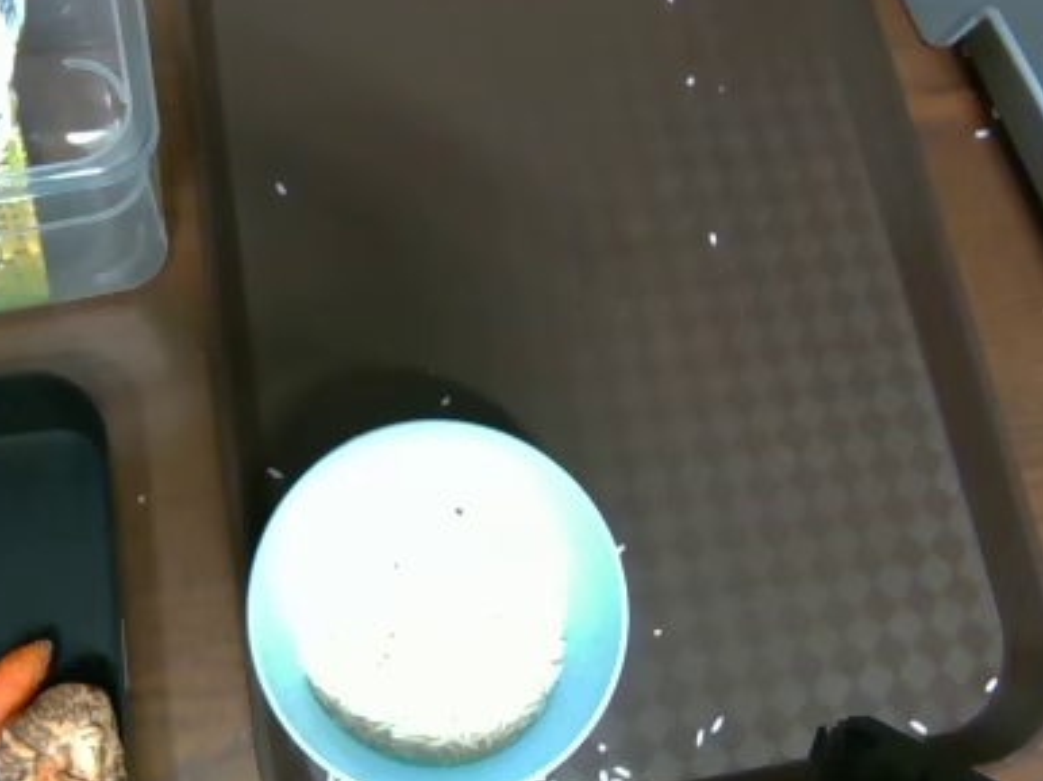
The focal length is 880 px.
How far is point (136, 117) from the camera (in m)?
0.251
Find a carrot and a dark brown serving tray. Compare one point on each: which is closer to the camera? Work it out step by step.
Carrot: at (1, 690), depth ≈ 28.2 cm
Dark brown serving tray: at (576, 236), depth ≈ 35.7 cm
Compare the depths: 28.2 < 35.7
Closer: carrot
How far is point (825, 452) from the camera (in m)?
0.345
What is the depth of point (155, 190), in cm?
29.4
